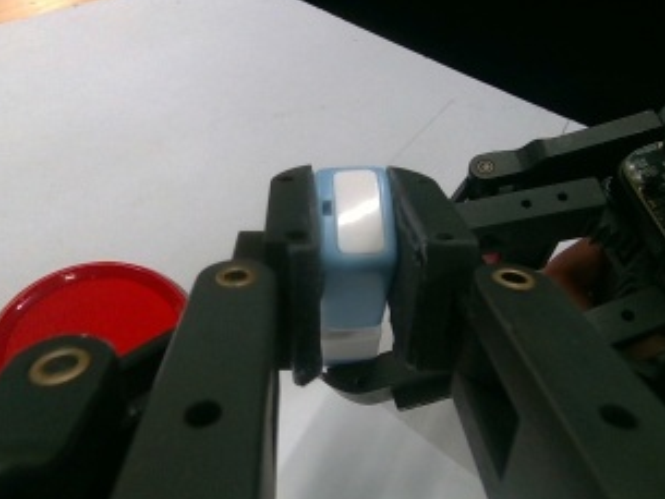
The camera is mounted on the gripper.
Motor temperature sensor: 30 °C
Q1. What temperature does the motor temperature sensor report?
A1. The motor temperature sensor reports 30 °C.

Q2. Estimate how far from the lens the small blue-and-white block at (x=354, y=258) is. I need it in inches. Number only.
A2. 3.8

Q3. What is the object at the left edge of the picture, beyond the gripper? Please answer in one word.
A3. Plate

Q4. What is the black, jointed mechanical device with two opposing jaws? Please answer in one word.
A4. Gripper

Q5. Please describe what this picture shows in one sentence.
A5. A black robotic gripper holds a small light-blue and white object above a white surface, with a round red dish to the left and other dark mechanical parts to the right.

